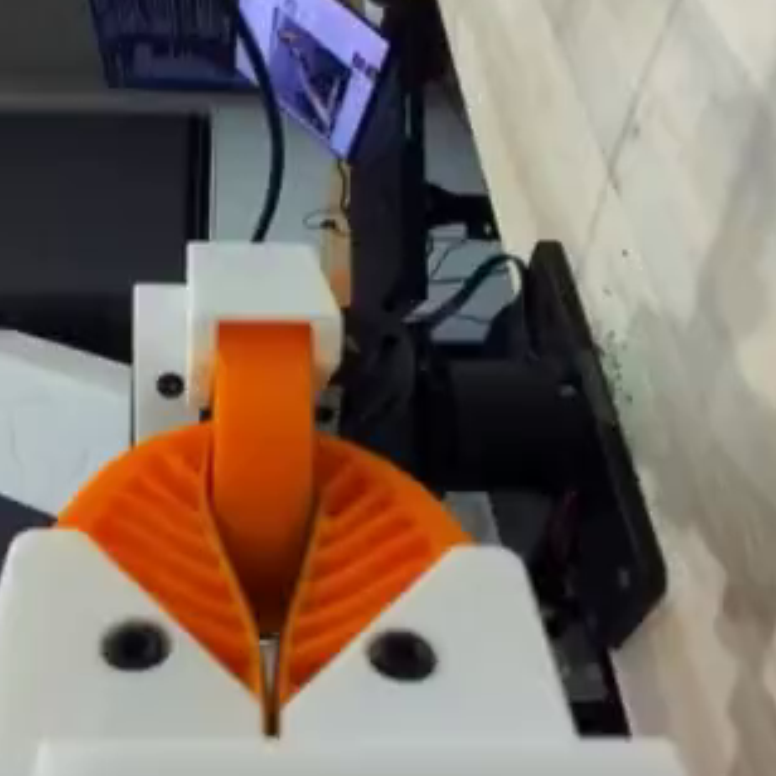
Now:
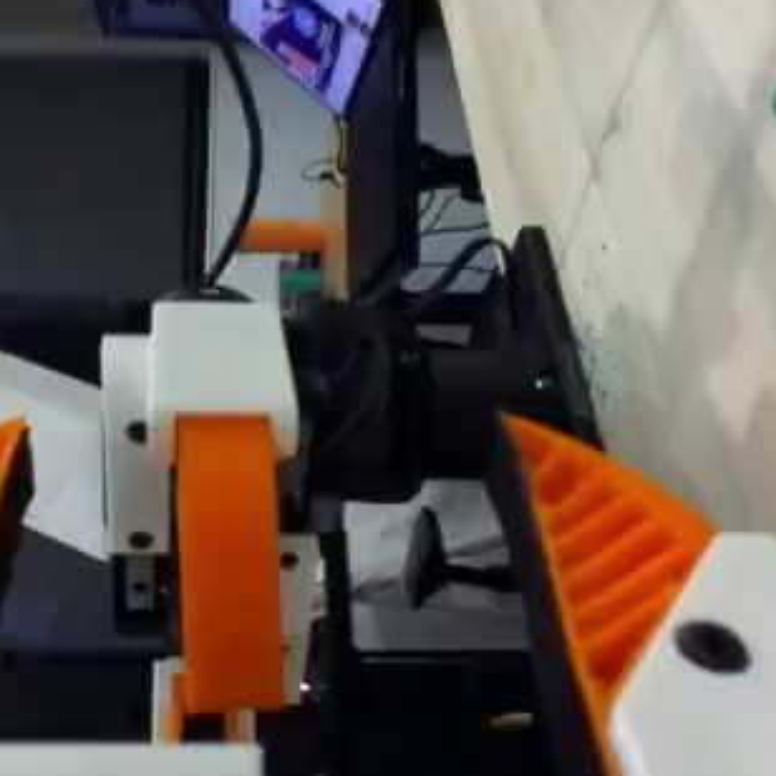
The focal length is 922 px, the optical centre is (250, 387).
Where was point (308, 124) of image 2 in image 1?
[308, 175]
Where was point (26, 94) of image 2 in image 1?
[30, 148]
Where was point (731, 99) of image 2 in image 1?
[755, 85]
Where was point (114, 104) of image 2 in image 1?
[116, 158]
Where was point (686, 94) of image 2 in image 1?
[708, 89]
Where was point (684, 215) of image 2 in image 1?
[708, 208]
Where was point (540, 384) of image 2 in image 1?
[563, 392]
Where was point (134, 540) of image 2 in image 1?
hidden
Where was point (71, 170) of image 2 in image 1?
[73, 221]
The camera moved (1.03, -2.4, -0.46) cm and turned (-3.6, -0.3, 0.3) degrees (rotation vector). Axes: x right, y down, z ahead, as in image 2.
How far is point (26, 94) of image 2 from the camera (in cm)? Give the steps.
In image 1: (30, 148)
Lens distortion: small
With the camera's turn undone = (30, 148) rotated by (3.6, 0.3, -0.3) degrees = (30, 87)
Shift in y = 87 - 94 = -7 px, too small to triangulate
Depth by eye ≈ 344.7 cm
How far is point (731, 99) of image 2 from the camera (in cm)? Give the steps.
In image 1: (755, 85)
Lens distortion: small
With the camera's turn undone = (755, 85) rotated by (3.6, 0.3, -0.3) degrees = (771, 16)
Shift in y = 16 - 99 = -83 px
Pixels from centre = 16 - 387 = -371 px
Depth = (focal length · move down - pixels from centre · move ahead) / shift = (922 · (-2.4) - (-371) · (-0.46)) / (-83) = (-2212.8 - 170.66) / (-83) = -2383.46 / (-83) = 28.7 cm
